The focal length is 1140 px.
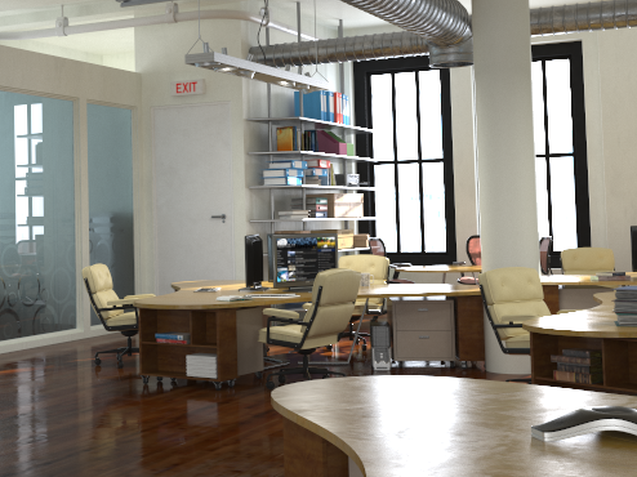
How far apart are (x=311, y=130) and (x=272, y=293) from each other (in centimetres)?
552

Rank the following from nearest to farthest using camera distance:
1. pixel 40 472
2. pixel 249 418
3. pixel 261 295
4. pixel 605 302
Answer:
pixel 40 472, pixel 249 418, pixel 605 302, pixel 261 295

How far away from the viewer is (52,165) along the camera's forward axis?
44.9ft

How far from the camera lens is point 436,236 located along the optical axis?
2406cm

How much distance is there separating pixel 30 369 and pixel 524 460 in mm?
8456

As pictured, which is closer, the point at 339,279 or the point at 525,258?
the point at 339,279

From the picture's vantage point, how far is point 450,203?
1810cm

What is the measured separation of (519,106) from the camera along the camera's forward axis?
10.9 metres

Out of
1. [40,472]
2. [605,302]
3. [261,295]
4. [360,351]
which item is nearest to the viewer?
[40,472]

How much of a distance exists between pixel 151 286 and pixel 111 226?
1135 millimetres

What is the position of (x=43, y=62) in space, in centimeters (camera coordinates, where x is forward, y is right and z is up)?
(1336, -330, 211)

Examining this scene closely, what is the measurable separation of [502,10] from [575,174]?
7.08 metres

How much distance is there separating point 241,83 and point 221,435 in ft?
26.1

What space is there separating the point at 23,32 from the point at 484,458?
13054mm

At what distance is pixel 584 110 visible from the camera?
1736 cm

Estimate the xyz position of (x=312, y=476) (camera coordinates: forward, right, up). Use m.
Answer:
(4.61, -0.04, -0.92)

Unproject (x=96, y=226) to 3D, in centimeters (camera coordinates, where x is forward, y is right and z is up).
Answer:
(1460, -287, 15)

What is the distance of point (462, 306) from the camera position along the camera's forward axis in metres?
11.2

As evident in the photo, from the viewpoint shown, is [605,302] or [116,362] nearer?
[605,302]

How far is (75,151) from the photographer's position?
1412 centimetres

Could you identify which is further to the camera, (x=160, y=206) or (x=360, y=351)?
(x=160, y=206)

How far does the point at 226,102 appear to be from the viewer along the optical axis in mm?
15156

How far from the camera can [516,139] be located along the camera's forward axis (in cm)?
1090
